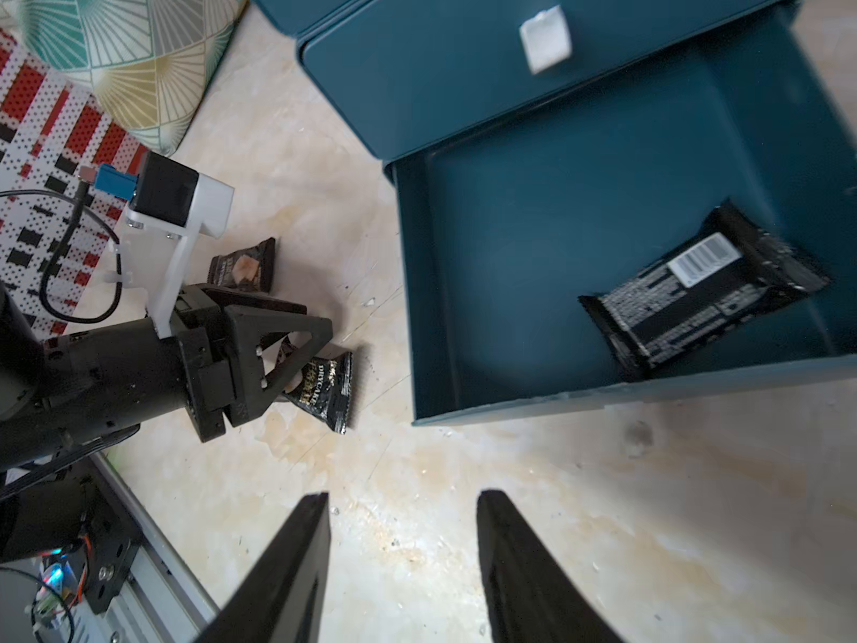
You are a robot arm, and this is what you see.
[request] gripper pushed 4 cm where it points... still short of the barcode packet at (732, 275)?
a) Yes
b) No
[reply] a
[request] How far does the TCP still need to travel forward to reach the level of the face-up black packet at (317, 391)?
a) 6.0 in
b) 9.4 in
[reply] a
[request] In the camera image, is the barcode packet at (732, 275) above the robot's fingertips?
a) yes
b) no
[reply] a
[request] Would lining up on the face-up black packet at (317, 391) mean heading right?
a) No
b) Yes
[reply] a
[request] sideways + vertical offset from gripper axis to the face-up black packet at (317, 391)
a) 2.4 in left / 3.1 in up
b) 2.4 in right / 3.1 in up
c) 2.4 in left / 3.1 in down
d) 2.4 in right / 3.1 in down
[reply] c
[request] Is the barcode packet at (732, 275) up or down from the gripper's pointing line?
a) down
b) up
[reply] b
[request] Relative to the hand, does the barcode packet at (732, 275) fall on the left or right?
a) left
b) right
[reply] b
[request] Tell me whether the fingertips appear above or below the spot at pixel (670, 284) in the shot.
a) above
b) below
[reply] b
